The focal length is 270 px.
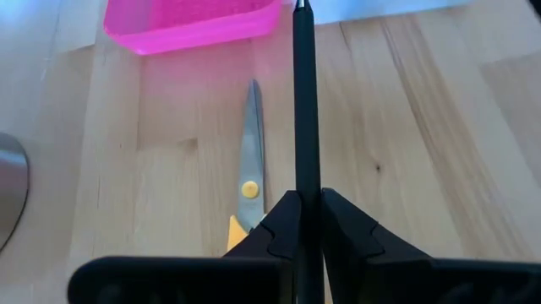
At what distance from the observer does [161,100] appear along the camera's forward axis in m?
0.210

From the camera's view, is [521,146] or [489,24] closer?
[521,146]

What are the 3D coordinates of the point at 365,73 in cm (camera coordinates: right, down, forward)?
(6.3, -5.6, 18.7)

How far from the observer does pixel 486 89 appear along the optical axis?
6.62 inches

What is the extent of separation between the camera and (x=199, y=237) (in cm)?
16.7

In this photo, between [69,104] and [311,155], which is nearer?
[311,155]

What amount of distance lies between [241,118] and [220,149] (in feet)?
0.087

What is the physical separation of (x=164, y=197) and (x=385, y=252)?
0.511ft

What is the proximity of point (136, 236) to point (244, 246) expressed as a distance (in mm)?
141

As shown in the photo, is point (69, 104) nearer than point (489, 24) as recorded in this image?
No

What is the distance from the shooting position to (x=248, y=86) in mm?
200

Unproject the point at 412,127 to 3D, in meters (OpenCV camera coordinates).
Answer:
(0.086, -0.017, 0.168)

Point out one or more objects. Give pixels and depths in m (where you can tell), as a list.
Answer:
- small yellow-handled scissors (252,182): 0.171 m
- pink supply box (190,20)
- shaft (306,182): 0.102 m
- thin black pen (305,100): 0.113 m

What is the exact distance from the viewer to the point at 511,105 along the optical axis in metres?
0.162

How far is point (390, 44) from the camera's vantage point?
7.52 inches

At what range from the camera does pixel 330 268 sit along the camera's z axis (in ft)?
0.253

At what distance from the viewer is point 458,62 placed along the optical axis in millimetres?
177

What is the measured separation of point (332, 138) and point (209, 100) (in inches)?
3.69
